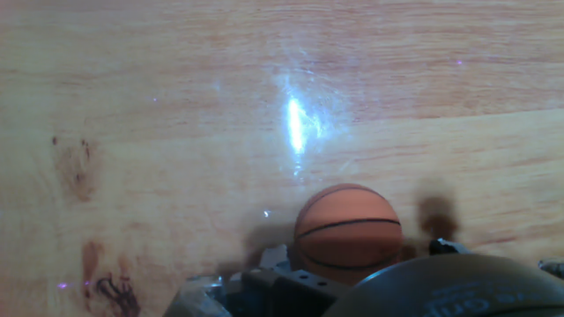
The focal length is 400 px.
Prompt: From this vantage point, how far off is the counter at pixel column 176, row 105? Tell me briefly.
Response: Roughly 26.8 centimetres from the viewpoint.

Prompt: From this vantage point, how far off is the basketball at pixel column 347, row 231? Tell me briefly.
Response: Roughly 20.7 centimetres from the viewpoint.

Prompt: From this vantage point, how far off is point column 147, row 235? Tell me briefly.
Response: Roughly 26.5 centimetres from the viewpoint.

Prompt: From this vantage point, how far off is point column 176, row 112? Tell me briefly.
Response: Roughly 26.8 centimetres from the viewpoint.

Prompt: From this vantage point, how far off is point column 29, row 136? Tell me briefly.
Response: Roughly 26.7 centimetres from the viewpoint.

Prompt: From this vantage point, how far off is point column 262, row 27? Tell me briefly.
Response: Roughly 27.1 centimetres from the viewpoint.

Prompt: Estimate the distance between the camera and point column 3, row 153. Tell me briefly.
Response: The camera is 26.6 centimetres from point column 3, row 153.

